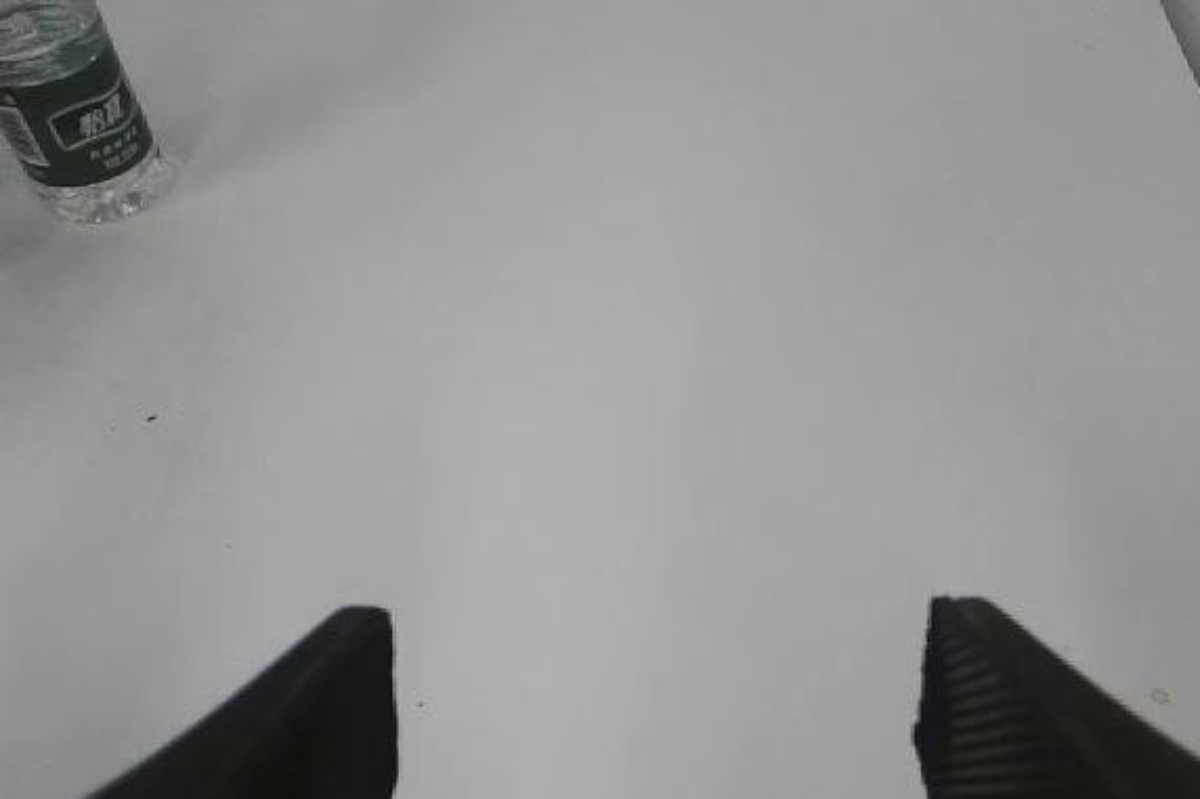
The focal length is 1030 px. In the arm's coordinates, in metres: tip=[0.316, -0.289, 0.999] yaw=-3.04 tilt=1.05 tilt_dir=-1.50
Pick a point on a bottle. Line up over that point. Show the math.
Bottle: at (72, 116)
Spot straight below the gripper: below the picture
Offset right in the picture ~ -0.236 m
Offset up in the picture ~ 0.332 m
Picture right, in the arm's axes = (cos(yaw), sin(yaw)) = (cos(-3.04), sin(-3.04)) = (-0.995, -0.101)
Picture up, in the arm's axes = (-sin(yaw), cos(yaw)) = (0.101, -0.995)
Move = offset right * picture right + offset up * picture up = -0.236 * (-0.995, -0.101) + 0.332 * (0.101, -0.995) = (0.268, -0.307) m
New position = tip + move = (0.316, -0.289) + (0.268, -0.307) = (0.584, -0.596) m
Distance to move = sqrt(0.268**2 + (-0.307)**2) = 0.408 m
Lined up before the move (within 0.02 m)? 0.408 >= 0.02, so no
